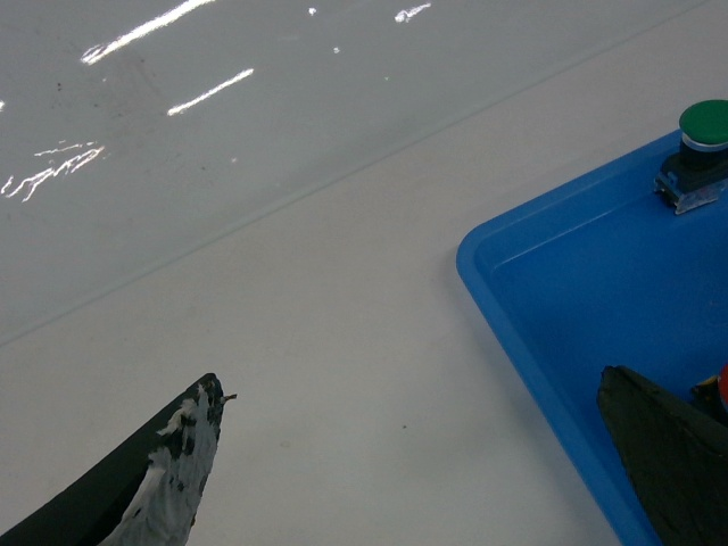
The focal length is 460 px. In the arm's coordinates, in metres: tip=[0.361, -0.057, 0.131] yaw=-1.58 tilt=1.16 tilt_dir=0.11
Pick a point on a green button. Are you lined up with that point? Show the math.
Green button: at (703, 122)
Where the gripper would land if it went straight down: (500, 520)
Gap right in the picture ≈ 0.169 m
Gap up in the picture ≈ 0.206 m
Picture right, in the arm's axes = (cos(yaw), sin(yaw)) = (cos(-1.58), sin(-1.58)) = (-0.009, -1.000)
Picture up, in the arm's axes = (-sin(yaw), cos(yaw)) = (1.000, -0.009)
Move = gap right × picture right + gap up × picture up = 0.169 × (-0.009, -1.000) + 0.206 × (1.000, -0.009) = (0.204, -0.171) m
Goal = tip + move = (0.361, -0.057) + (0.204, -0.171) = (0.565, -0.228) m
Length of the move = √(0.204² + (-0.171)²) = 0.266 m
Lined up (within 0.02 m)? 0.266 ≥ 0.02, so no
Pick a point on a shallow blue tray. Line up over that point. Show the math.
Shallow blue tray: at (587, 279)
Where the gripper would land if it went straight down: (500, 520)
Gap right in the picture ≈ 0.090 m
Gap up in the picture ≈ 0.152 m
Picture right, in the arm's axes = (cos(yaw), sin(yaw)) = (cos(-1.58), sin(-1.58)) = (-0.009, -1.000)
Picture up, in the arm's axes = (-sin(yaw), cos(yaw)) = (1.000, -0.009)
Move = gap right × picture right + gap up × picture up = 0.090 × (-0.009, -1.000) + 0.152 × (1.000, -0.009) = (0.151, -0.091) m
Goal = tip + move = (0.361, -0.057) + (0.151, -0.091) = (0.512, -0.148) m
Length of the move = √(0.151² + (-0.091)²) = 0.176 m
Lined up already (within 0.02 m)? 0.176 ≥ 0.02, so no
